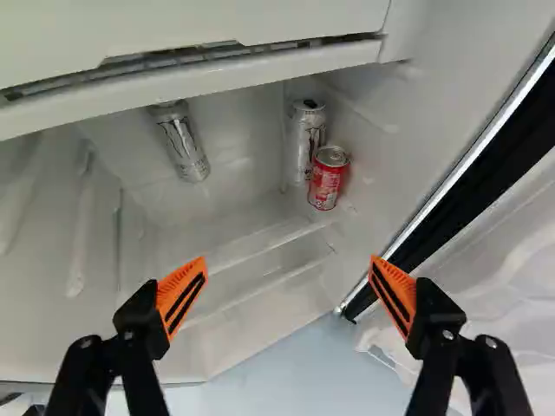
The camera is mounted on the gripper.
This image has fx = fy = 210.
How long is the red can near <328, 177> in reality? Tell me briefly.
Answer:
0.111 meters end to end.
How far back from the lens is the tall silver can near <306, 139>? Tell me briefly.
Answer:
Roughly 0.330 meters.
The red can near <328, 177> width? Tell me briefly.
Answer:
Somewhere near 0.051 meters.
